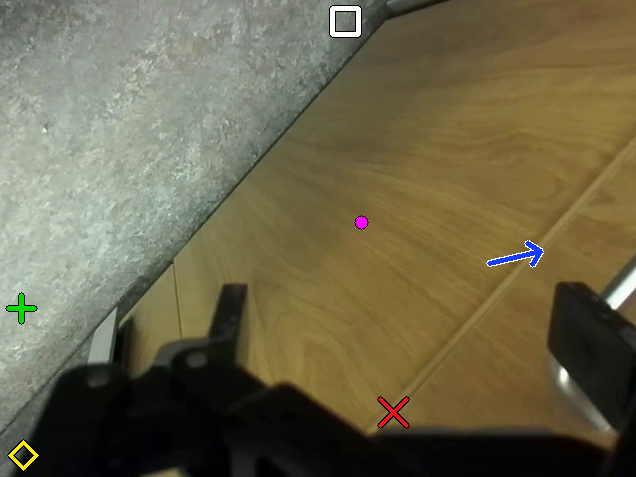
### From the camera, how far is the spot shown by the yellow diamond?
That's 88 mm.

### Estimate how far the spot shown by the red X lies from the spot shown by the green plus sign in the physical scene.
~767 mm

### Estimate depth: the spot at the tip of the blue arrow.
Looks like 252 mm.

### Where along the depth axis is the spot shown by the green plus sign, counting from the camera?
841 mm from the camera.

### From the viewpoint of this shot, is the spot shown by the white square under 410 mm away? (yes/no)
no

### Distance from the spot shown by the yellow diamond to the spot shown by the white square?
Somewhere around 877 mm.

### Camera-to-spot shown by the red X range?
Around 250 mm.

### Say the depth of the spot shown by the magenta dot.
411 mm.

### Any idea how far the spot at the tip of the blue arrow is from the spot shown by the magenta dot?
I'd say 173 mm.

